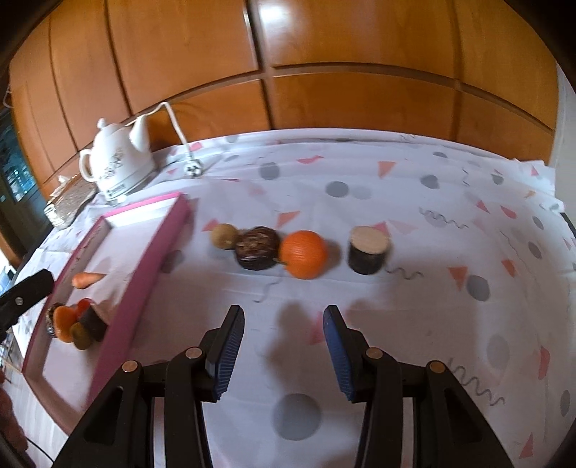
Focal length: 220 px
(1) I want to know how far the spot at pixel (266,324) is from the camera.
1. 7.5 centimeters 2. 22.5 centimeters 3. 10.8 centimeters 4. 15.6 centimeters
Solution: 4
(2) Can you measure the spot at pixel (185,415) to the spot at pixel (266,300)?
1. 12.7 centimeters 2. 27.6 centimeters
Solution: 1
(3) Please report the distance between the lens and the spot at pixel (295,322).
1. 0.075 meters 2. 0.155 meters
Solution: 2
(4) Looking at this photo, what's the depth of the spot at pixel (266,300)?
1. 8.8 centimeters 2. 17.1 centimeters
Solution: 2
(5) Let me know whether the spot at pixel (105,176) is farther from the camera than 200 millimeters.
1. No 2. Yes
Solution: 2
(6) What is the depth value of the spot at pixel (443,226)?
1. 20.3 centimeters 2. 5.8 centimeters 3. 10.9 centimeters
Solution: 1
